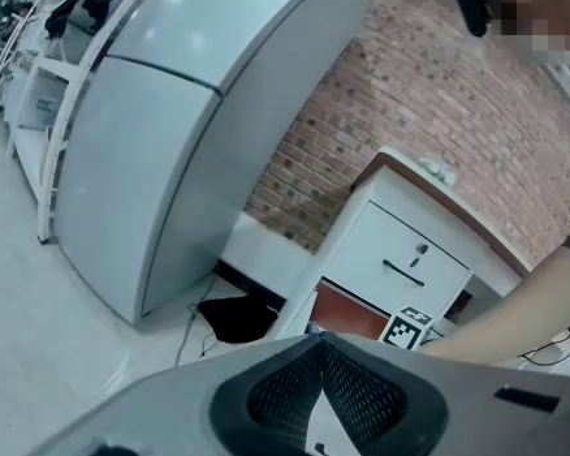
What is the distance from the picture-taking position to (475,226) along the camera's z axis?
294 mm

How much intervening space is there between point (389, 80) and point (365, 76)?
127mm

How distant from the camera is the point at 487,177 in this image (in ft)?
2.340

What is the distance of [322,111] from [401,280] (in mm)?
838

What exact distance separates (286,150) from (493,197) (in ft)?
3.765

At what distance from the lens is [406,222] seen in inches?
14.03

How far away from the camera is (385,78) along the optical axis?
772 mm

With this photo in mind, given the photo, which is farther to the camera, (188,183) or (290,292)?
(290,292)

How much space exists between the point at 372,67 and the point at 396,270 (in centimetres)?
101.9

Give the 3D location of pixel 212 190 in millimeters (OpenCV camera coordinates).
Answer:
(-222, -113, 592)

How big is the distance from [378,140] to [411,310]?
0.810 m

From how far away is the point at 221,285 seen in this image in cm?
93.1

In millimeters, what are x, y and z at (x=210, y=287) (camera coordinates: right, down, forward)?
(-352, 272, 879)

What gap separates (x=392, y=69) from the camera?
756mm

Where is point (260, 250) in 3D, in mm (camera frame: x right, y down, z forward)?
(-119, 111, 964)

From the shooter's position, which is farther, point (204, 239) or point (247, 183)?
point (247, 183)

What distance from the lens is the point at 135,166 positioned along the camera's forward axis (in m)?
0.388

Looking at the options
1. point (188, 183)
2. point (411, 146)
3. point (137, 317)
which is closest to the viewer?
point (188, 183)

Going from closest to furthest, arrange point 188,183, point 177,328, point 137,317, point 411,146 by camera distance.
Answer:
point 188,183 < point 137,317 < point 177,328 < point 411,146

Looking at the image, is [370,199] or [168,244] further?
[168,244]

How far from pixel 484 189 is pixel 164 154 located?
1346 mm

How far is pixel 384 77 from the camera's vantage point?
772 mm

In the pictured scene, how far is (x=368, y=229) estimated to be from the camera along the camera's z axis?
37.6 cm
